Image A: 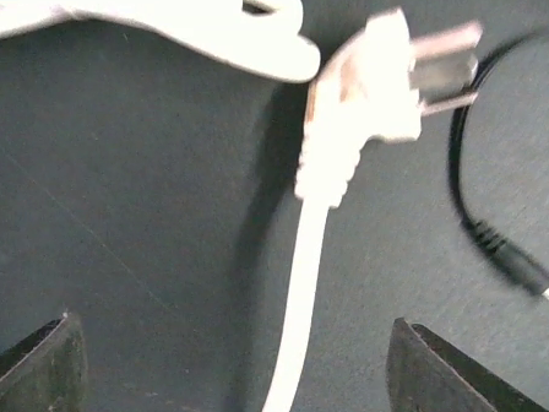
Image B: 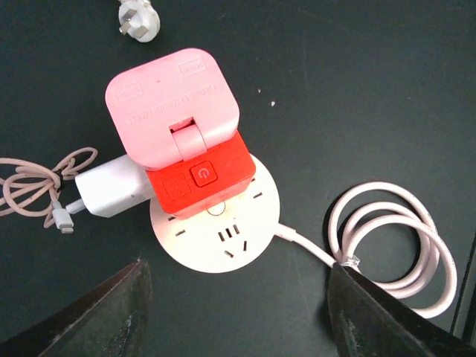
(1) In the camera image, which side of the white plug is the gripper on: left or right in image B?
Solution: right
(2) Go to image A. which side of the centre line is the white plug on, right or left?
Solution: right
